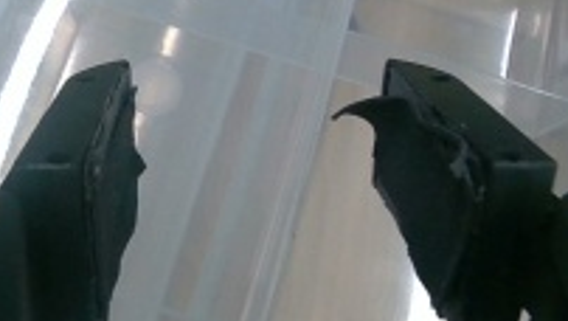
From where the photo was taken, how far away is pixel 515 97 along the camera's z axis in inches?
13.08

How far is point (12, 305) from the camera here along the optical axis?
0.059 m

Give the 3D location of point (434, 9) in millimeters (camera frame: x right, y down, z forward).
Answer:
(81, -83, 339)

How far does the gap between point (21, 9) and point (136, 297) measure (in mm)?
163

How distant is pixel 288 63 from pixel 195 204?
3.48 inches

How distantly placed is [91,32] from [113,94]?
0.768ft

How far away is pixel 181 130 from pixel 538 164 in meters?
0.239

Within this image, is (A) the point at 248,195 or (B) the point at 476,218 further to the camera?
(A) the point at 248,195

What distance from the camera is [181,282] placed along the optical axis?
0.948ft

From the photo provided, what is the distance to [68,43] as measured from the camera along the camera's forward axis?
0.309 metres

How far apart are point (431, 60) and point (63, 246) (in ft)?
0.927

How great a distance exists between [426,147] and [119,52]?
0.245 meters

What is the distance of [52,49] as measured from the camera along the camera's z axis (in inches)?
12.08

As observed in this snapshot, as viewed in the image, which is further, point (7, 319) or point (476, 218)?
point (476, 218)

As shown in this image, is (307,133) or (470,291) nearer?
(470,291)

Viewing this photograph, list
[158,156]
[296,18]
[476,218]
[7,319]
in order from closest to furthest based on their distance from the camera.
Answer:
[7,319]
[476,218]
[158,156]
[296,18]

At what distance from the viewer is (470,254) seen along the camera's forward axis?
0.087m

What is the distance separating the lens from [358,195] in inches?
12.21

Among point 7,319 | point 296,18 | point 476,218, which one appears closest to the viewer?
point 7,319

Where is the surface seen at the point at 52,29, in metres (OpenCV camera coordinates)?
(-0.123, -0.069, 0.309)

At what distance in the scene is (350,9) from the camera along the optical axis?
0.334 meters

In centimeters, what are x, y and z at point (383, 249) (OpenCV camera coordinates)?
(4.7, 4.2, 30.6)

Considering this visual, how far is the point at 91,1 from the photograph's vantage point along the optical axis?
0.315 meters
